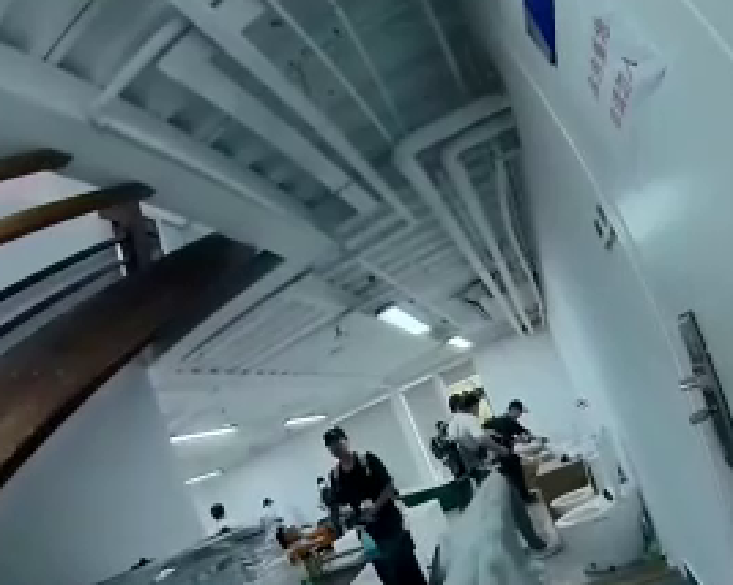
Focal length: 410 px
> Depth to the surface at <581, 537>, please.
222.1cm
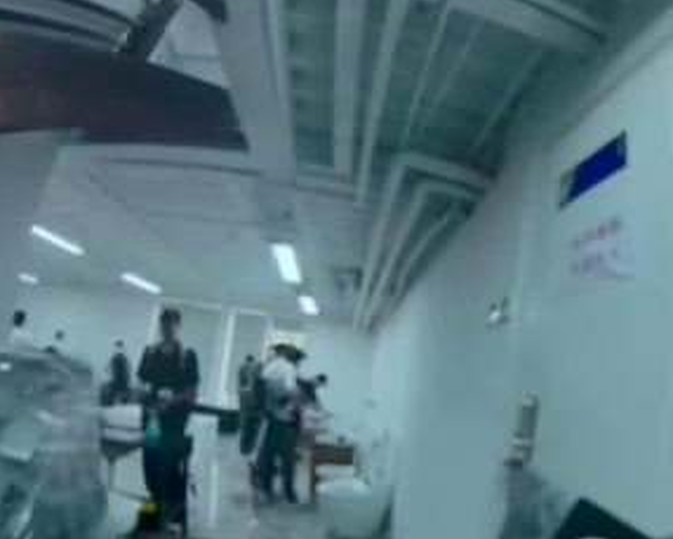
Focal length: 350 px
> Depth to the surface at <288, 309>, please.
448.5cm
